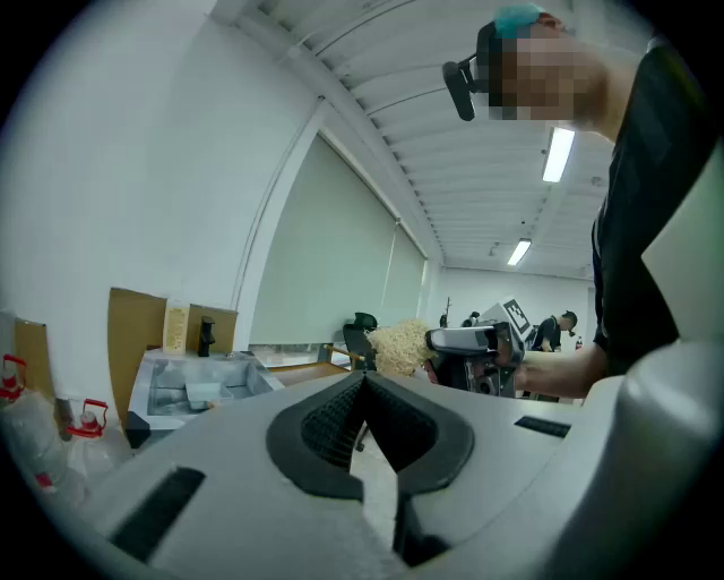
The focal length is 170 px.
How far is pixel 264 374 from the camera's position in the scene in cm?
59.5

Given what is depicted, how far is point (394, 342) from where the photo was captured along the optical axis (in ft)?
0.624

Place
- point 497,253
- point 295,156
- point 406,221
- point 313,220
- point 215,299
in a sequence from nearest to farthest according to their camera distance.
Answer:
point 215,299
point 295,156
point 313,220
point 406,221
point 497,253

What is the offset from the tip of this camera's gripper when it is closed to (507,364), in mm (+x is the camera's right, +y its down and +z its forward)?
(192, 54, 70)

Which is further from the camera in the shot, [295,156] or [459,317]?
[459,317]

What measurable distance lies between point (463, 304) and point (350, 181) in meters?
3.569

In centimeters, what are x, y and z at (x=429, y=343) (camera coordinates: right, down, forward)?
(7.9, 6.8, 18.7)

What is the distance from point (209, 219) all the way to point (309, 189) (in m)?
0.829

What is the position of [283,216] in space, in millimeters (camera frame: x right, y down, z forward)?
(-552, -488, 1091)

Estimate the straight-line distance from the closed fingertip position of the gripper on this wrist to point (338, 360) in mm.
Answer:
1842

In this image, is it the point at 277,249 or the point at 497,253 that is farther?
the point at 497,253

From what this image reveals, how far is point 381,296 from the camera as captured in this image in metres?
2.273

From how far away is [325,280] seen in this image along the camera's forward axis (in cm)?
146.6

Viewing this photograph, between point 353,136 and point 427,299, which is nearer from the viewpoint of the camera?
point 353,136

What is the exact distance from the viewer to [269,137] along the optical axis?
759mm

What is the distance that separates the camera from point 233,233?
720mm

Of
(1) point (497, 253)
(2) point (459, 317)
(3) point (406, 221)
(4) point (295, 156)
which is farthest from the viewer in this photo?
(2) point (459, 317)

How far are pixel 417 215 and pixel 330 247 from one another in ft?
5.766

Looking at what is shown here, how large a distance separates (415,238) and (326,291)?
2220 millimetres

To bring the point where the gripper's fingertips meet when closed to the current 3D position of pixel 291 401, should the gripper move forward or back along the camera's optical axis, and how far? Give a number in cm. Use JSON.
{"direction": "back", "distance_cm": 4.2}

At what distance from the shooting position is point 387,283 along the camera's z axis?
7.809ft

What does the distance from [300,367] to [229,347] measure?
0.510m

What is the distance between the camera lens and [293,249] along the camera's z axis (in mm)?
1188

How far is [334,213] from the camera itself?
148.5cm

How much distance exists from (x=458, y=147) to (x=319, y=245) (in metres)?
1.786

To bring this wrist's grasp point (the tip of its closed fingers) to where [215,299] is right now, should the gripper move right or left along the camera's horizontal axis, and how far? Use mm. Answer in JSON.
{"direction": "left", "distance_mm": 715}

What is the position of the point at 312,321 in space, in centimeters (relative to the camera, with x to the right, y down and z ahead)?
(-41.4, 29.5, 138.9)
